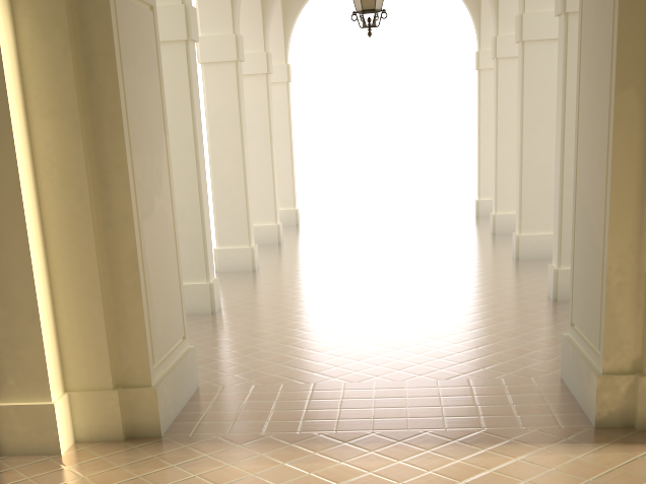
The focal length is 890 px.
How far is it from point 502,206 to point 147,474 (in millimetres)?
14387

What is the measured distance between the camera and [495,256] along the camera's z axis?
16.4 meters

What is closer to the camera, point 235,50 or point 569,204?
point 569,204

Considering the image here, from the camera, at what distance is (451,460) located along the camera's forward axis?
6.36m

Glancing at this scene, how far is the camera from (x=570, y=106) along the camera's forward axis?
11.8m

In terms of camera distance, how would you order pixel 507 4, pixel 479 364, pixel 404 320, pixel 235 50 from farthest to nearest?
1. pixel 507 4
2. pixel 235 50
3. pixel 404 320
4. pixel 479 364

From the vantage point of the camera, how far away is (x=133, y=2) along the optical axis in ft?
24.6

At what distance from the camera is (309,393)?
8270 mm

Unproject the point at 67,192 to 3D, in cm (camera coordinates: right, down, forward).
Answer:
(-196, -37, 696)

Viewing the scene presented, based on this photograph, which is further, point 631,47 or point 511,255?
point 511,255

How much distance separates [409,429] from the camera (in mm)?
7083

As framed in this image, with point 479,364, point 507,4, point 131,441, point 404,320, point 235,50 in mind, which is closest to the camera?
point 131,441

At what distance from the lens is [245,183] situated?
16098mm

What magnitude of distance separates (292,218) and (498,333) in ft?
45.5

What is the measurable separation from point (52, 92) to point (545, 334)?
6006 mm

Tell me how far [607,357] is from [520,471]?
4.44 ft

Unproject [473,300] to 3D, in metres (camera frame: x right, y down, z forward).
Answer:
(2.08, 0.82, 12.35)

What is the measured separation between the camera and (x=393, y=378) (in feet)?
28.3

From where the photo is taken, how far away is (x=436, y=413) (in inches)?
294

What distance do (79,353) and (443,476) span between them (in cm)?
310

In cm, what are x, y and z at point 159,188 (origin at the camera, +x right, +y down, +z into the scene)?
(-142, -45, 792)

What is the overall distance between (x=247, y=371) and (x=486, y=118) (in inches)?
607

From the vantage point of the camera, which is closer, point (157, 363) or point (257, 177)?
point (157, 363)
